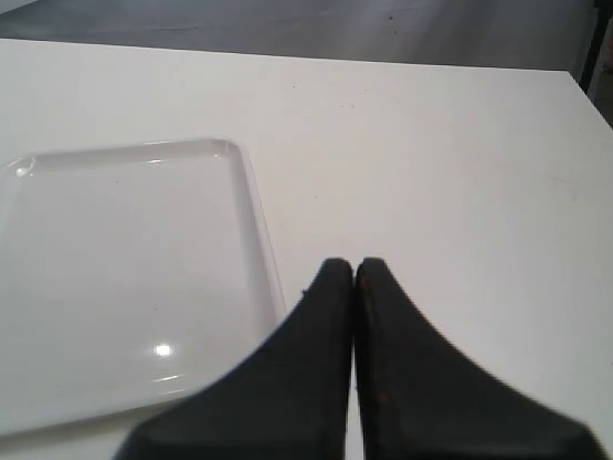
How far do the fingertips need to slide left or right to match up with the white tray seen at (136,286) (centimetres)? Answer: left: 13.4 centimeters
